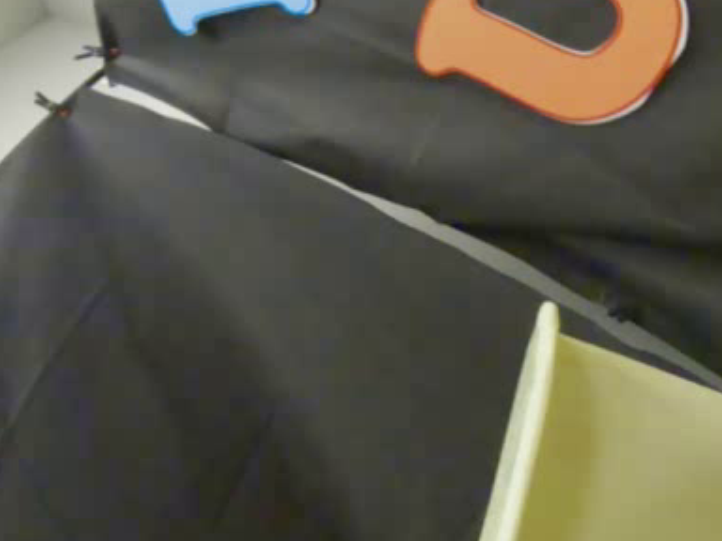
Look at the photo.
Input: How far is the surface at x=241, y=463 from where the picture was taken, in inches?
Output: 32.1in
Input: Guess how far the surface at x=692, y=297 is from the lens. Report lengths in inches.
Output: 29.7in
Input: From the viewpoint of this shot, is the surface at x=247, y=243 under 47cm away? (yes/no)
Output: no
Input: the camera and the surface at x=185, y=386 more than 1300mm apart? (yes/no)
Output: no
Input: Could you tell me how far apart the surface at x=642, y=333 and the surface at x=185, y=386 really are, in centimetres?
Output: 70.3cm
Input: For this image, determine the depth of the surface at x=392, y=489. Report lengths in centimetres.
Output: 79.0cm
